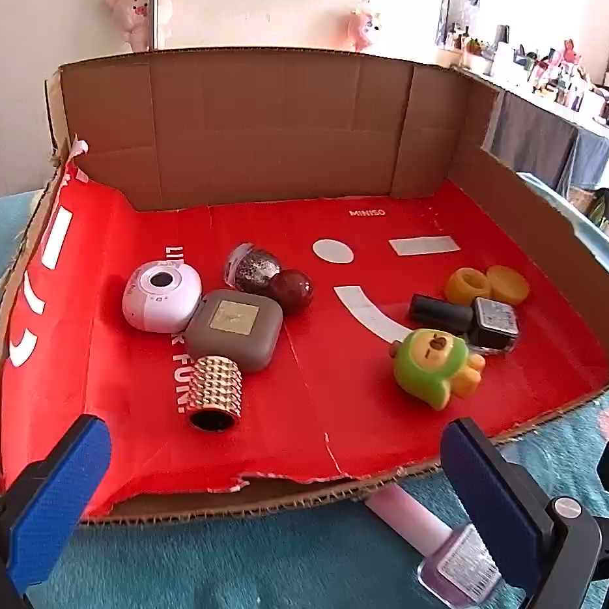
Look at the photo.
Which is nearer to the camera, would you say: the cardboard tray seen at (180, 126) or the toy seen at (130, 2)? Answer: the cardboard tray
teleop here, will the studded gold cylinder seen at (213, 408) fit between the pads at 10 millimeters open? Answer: no
